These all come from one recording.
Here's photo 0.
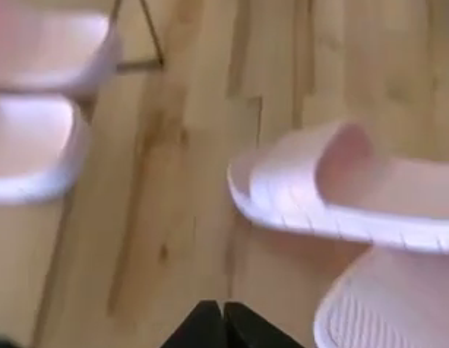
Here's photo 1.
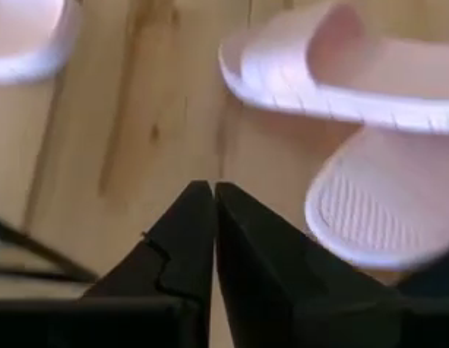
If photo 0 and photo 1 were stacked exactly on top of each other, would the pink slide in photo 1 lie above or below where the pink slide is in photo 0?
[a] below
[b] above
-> b
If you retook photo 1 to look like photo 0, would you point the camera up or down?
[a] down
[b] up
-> b
